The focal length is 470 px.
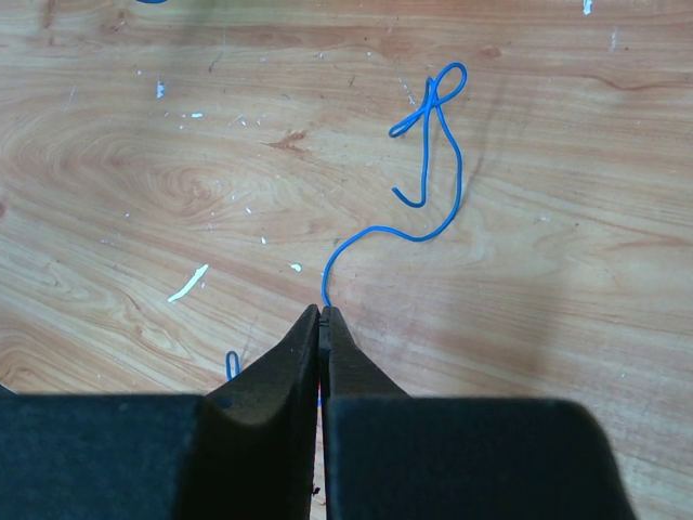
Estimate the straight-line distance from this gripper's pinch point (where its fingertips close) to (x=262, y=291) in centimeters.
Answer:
10.6

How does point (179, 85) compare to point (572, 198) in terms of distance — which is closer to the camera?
point (572, 198)

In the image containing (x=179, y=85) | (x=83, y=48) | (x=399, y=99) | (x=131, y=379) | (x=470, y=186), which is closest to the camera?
(x=470, y=186)

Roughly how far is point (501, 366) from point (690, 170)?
0.11 meters

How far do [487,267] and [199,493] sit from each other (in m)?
0.18

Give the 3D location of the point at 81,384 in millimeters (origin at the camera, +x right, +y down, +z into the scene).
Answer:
(-168, 79, 292)

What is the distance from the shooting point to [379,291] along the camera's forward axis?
8.73 inches

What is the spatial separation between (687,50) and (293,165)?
0.18 metres

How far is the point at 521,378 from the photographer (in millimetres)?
191

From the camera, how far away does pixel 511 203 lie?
0.671 feet

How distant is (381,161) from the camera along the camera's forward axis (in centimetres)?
23.3

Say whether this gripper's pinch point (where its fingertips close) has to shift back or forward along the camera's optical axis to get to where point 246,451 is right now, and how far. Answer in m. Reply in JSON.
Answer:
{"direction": "back", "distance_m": 0.103}

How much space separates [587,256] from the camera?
0.620 ft

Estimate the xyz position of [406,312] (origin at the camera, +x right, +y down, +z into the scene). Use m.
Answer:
(0.028, 0.024, 0.215)

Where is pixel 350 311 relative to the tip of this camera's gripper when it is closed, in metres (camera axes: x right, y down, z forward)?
(0.009, 0.006, 0.077)

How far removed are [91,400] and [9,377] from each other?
14.44 inches

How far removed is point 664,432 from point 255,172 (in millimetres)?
223

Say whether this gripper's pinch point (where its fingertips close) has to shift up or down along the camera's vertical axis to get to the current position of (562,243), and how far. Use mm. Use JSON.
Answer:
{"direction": "up", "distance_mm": 26}

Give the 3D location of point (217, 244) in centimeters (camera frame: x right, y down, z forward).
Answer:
(-7.4, -0.9, 26.6)

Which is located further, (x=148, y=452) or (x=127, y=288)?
(x=127, y=288)

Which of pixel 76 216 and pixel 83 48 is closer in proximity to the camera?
pixel 76 216

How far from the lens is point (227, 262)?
0.855ft

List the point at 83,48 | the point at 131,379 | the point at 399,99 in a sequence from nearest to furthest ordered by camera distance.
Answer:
the point at 399,99
the point at 131,379
the point at 83,48

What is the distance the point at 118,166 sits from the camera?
12.26 inches

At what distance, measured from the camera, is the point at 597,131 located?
0.640ft

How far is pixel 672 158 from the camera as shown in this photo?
0.18 meters

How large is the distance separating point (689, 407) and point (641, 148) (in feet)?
0.33
